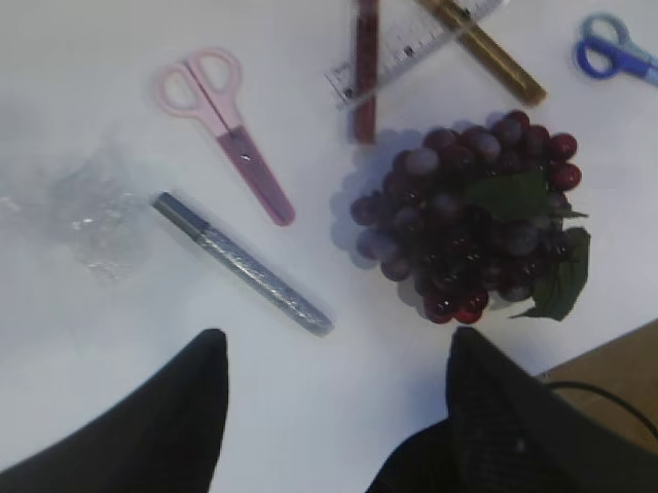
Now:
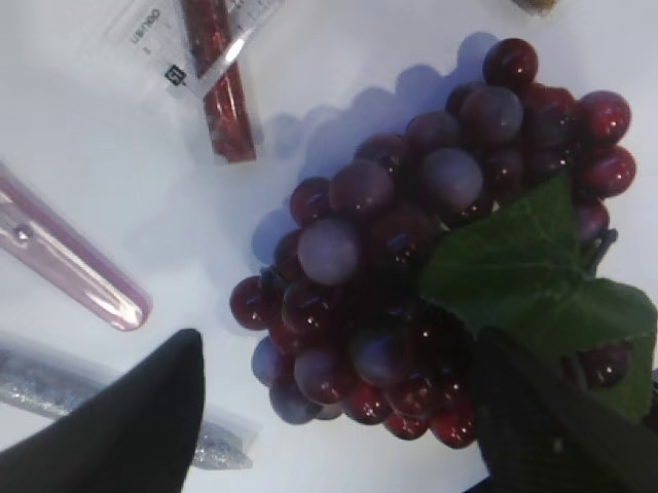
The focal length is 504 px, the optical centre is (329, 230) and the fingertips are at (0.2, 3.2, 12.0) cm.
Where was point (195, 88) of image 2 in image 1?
[355, 101]
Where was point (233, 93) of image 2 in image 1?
[371, 110]
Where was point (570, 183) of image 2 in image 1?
[545, 179]
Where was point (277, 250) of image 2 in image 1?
[383, 181]
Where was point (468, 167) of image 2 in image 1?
[495, 143]
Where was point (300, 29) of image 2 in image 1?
[407, 90]
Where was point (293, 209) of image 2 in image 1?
[394, 162]
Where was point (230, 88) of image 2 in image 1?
[370, 107]
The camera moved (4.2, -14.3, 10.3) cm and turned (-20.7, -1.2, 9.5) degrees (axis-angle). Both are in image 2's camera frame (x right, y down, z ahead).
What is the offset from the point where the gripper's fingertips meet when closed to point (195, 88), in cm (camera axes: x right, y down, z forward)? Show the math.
In image 1: (355, 101)
Lens distortion: small
Without the rotation = (355, 101) rotated by (20.7, 1.2, -9.5) degrees = (329, -127)
Shift in y = -127 - 88 = -215 px
Pixels from centre = -127 - 230 = -357 px
Depth = (focal length * move down - pixels from centre * move ahead) / shift = (504 * (-14.3) - (-357) * 10.3) / (-215) = (-7207.2 - (-3677.1)) / (-215) = -3530.1 / (-215) = 16.4 cm
Right of the camera = (x - centre x) * depth / focal length = (195 - 329) * 16.4 / 504 = -4.4 cm
Down from the camera = (y - centre y) * depth / focal length = (88 - 230) * 16.4 / 504 = -4.6 cm
From the fingertips = (right, down, depth) - fingertips = (-4.4, -4.6, 16.4) - (0.2, 3.2, 12.0) = (-4.6, -7.8, 4.4) cm
Is that point where the fingertips would close? no
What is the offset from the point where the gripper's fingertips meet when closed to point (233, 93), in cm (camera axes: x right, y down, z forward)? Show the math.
In image 1: (371, 110)
Lens distortion: small
Without the rotation = (371, 110) rotated by (20.7, 1.2, -9.5) degrees = (349, -118)
Shift in y = -118 - 93 = -211 px
Pixels from centre = -118 - 230 = -348 px
Depth = (focal length * move down - pixels from centre * move ahead) / shift = (504 * (-14.3) - (-348) * 10.3) / (-211) = (-7207.2 - (-3584.4)) / (-211) = -3622.8 / (-211) = 17.2 cm
Right of the camera = (x - centre x) * depth / focal length = (233 - 329) * 17.2 / 504 = -3.3 cm
Down from the camera = (y - centre y) * depth / focal length = (93 - 230) * 17.2 / 504 = -4.7 cm
From the fingertips = (right, down, depth) - fingertips = (-3.3, -4.7, 17.2) - (0.2, 3.2, 12.0) = (-3.5, -7.9, 5.2) cm
Is that point where the fingertips would close? no
